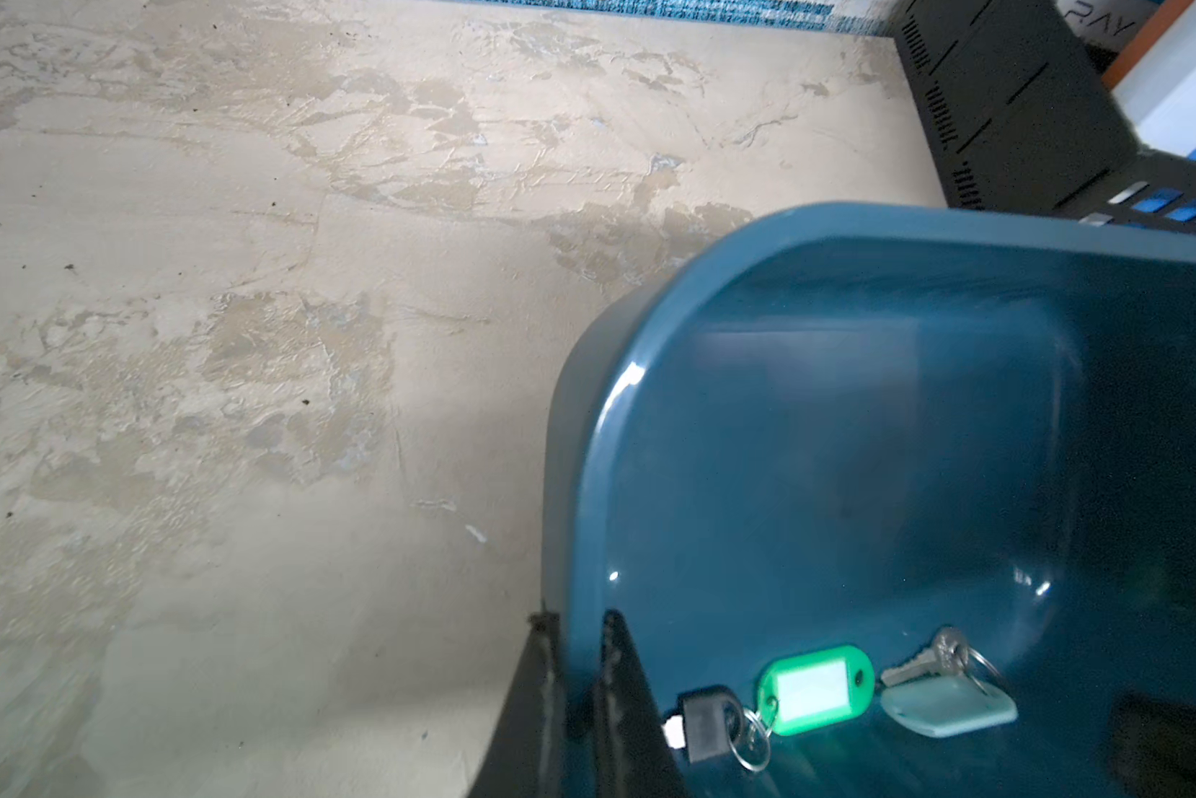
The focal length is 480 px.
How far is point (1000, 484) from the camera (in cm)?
19.1
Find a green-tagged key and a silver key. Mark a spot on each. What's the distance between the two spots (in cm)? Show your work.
Green-tagged key: pixel (814, 688), depth: about 17.2 cm
Silver key: pixel (944, 658), depth: about 18.7 cm
Offset in the image plane: about 5.8 cm
Depth offset = 18.7 - 17.2 = 1.5 cm
Total distance = sqrt(offset in the image plane^2 + depth offset^2) = sqrt(5.8^2 + 1.5^2) = 6.0 cm
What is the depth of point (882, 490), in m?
0.17
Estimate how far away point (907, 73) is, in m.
0.39
